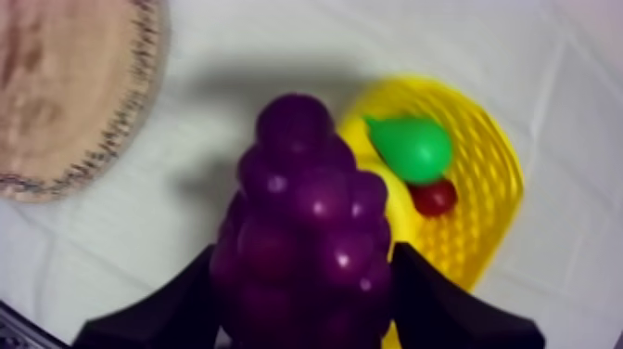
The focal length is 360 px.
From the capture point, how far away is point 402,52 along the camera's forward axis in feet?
1.166

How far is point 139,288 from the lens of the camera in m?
0.325

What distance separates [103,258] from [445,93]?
35.8 cm

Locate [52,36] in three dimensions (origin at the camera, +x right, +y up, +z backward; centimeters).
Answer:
(-29.0, 15.0, -28.7)

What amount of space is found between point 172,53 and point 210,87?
54 mm

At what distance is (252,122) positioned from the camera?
0.335m

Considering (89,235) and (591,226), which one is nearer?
(89,235)

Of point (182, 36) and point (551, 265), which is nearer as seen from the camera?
point (182, 36)

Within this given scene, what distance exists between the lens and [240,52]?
1.074 ft

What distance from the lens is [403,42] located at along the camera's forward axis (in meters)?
0.355

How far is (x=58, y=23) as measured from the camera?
28.7cm

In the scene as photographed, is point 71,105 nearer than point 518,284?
Yes

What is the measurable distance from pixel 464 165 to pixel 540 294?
25.3cm

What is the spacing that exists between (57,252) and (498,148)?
17.82 inches

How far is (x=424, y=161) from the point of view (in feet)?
1.016

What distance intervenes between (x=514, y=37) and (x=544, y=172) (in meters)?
0.176

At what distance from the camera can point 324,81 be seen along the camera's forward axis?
344 mm

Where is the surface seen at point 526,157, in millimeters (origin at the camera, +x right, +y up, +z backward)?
(253, 23, -394)

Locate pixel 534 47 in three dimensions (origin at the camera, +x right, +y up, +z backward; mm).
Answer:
(275, 166, -387)

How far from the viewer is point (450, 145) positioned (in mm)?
312

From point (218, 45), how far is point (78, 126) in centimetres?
16.5
